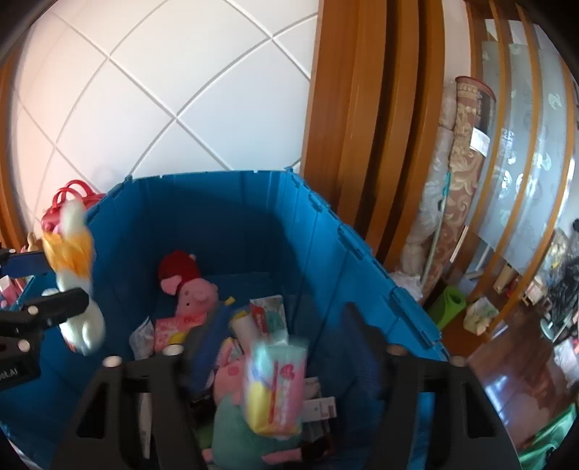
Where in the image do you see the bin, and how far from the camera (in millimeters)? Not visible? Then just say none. column 326, row 253, 299 millimetres
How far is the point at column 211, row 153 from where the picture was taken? about 664 millimetres
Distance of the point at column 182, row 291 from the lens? about 446 millimetres
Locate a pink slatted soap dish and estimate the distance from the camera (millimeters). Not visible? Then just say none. none
